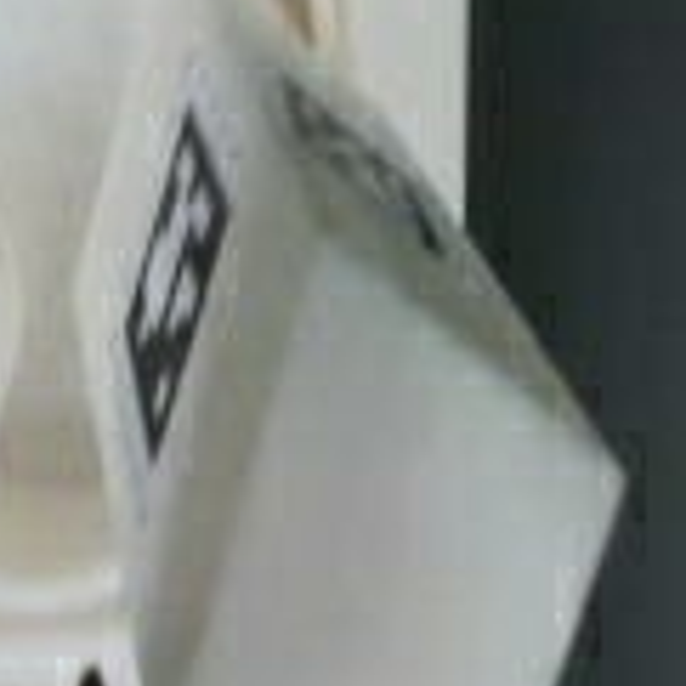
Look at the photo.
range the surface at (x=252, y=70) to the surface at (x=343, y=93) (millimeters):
33
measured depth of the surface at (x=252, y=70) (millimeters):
104
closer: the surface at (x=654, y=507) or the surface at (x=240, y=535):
surface at (x=240, y=535)
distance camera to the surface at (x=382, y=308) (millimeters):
83
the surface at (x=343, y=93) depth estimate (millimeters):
135
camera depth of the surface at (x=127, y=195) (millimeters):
128
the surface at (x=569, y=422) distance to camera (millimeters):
90
